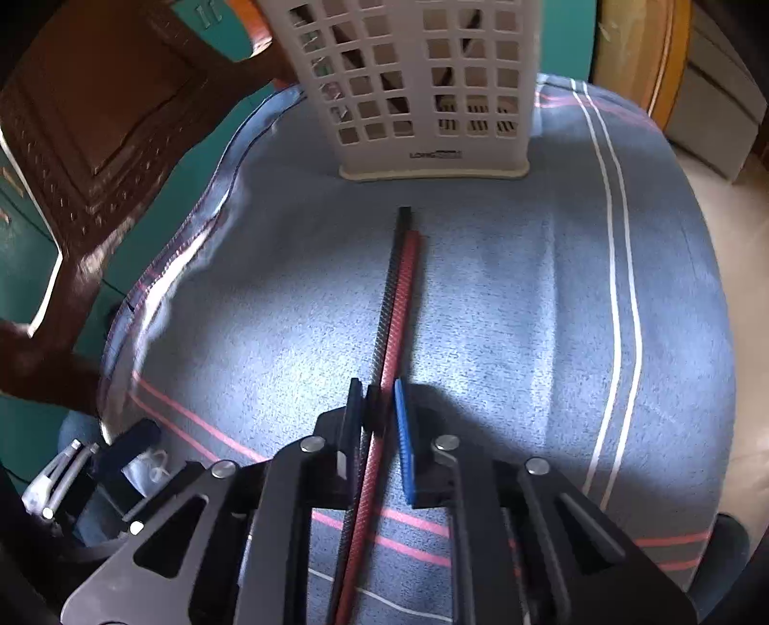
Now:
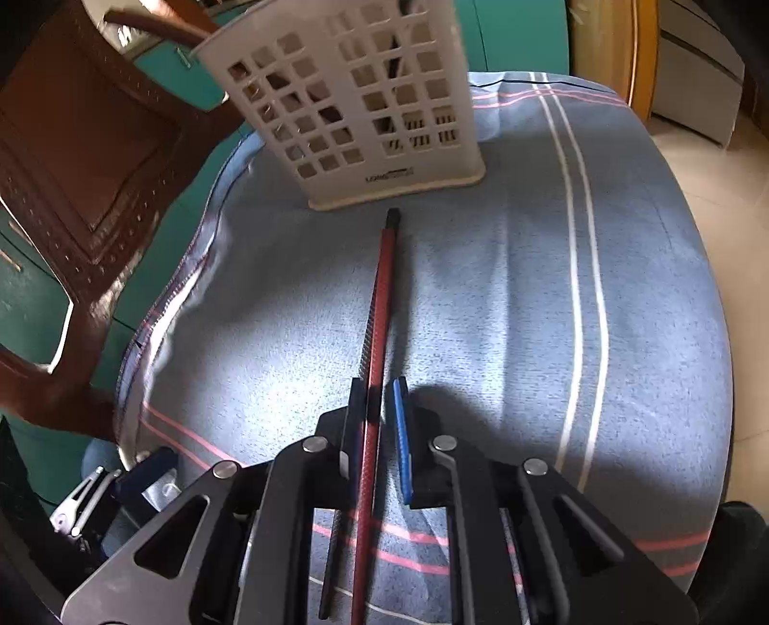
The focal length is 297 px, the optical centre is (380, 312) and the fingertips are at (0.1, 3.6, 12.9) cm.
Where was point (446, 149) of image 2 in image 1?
[501, 139]
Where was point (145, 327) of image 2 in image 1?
[140, 289]
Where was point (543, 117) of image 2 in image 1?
[586, 127]
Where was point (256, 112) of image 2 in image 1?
[310, 62]
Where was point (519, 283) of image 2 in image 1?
[564, 282]
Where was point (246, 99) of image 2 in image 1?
[300, 47]
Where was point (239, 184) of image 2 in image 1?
[259, 144]
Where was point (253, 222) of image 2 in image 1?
[274, 184]
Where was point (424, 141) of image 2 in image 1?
[481, 126]
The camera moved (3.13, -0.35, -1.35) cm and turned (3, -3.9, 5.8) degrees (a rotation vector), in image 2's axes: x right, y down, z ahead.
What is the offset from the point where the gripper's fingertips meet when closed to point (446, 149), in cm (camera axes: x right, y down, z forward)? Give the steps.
Same point in image 1: (501, 139)
Lens distortion: too large to triangulate
Estimated depth ≈ 16.1 cm
Right of the camera ≈ 4.1 cm
Down from the camera ≈ -10.1 cm
From the fingertips = (right, down, depth) − fingertips = (4.1, -10.1, 16.1) − (0.1, 3.6, 12.9) = (4.0, -13.7, 3.2) cm
Would closing now pinch that exact spot? no
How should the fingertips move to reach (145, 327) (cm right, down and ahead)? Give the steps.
Same point in image 1: (140, 289)
Lens distortion: too large to triangulate
Estimated depth ≈ 21.2 cm
Right of the camera ≈ -21.9 cm
Down from the camera ≈ 1.4 cm
From the fingertips = (right, down, depth) − fingertips = (-21.9, 1.4, 21.2) − (0.1, 3.6, 12.9) = (-22.0, -2.2, 8.3) cm
Would closing now pinch that exact spot? no
